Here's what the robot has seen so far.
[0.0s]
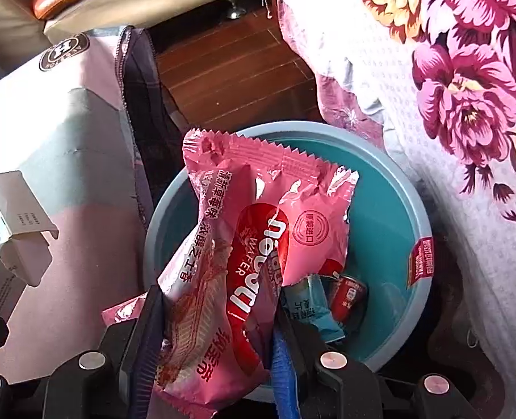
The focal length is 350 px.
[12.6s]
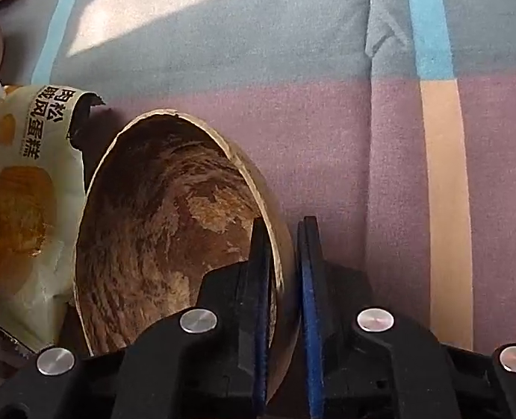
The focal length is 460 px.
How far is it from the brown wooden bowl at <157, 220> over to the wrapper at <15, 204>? 3.2 inches
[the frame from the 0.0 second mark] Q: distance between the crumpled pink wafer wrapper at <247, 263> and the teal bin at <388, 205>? 8.7 inches
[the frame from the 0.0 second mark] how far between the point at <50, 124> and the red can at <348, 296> 15.7 inches
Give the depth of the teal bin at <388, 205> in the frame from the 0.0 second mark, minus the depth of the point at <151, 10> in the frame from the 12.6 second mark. 3.0 inches
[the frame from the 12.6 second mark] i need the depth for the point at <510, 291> 5.6 inches
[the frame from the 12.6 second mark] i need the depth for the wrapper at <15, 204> 7.7 inches
